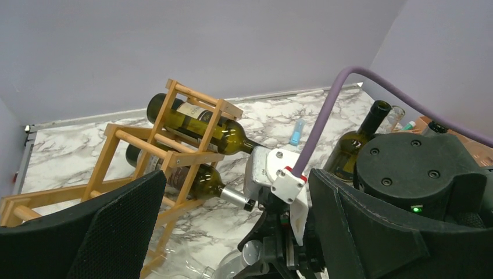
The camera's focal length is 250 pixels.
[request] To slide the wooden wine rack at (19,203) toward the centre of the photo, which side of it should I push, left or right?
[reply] Left
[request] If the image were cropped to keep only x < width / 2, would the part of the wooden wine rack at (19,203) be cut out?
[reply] No
